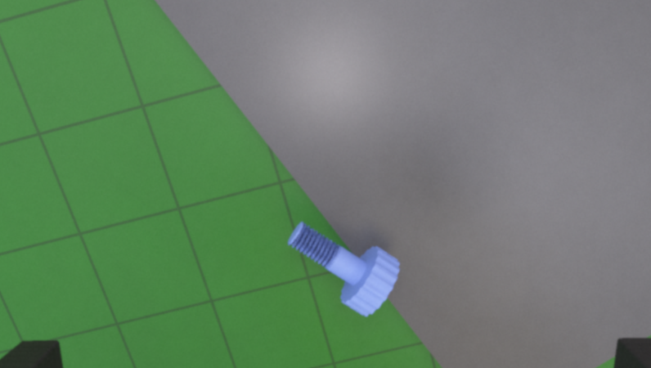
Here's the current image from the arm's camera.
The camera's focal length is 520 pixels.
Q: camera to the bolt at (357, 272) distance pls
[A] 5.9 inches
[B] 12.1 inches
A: [A]
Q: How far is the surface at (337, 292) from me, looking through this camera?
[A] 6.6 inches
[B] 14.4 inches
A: [A]
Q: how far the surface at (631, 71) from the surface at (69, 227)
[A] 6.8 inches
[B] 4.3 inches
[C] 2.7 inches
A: [A]
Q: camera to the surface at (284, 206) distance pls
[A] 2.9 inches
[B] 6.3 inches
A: [B]
